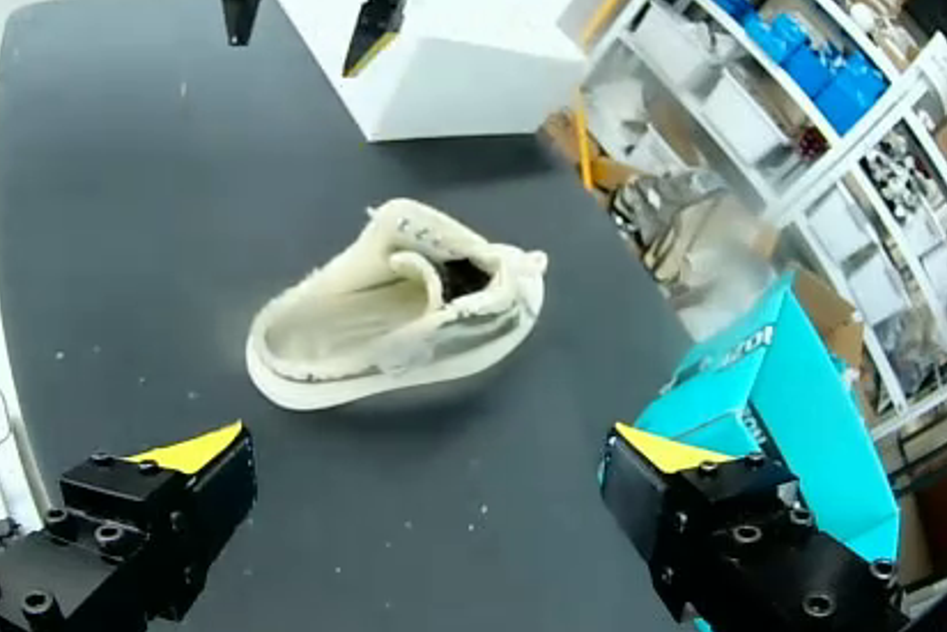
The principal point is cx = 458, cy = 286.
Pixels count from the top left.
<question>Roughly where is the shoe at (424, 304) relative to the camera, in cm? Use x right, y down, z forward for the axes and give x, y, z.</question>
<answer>(-0.8, 2.7, 33.9)</answer>
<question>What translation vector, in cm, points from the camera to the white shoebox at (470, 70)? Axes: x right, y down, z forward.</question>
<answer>(3.7, -20.9, 48.9)</answer>
